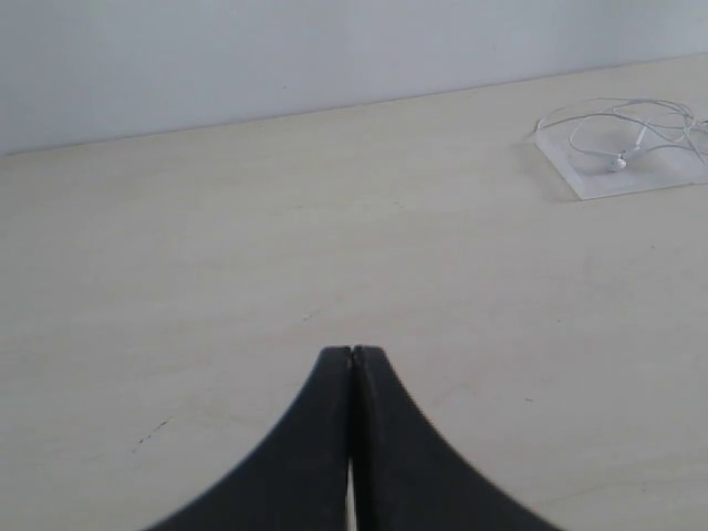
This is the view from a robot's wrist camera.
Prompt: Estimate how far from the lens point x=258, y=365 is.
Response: 34.9 centimetres from the camera.

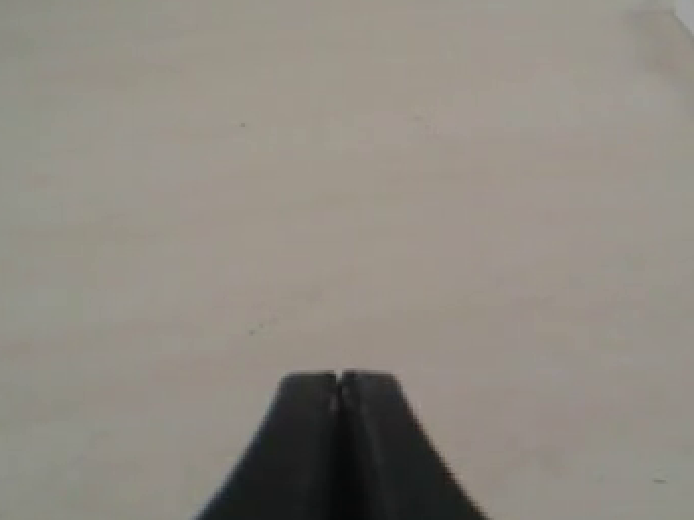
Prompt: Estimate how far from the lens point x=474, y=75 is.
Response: 50.6 centimetres from the camera.

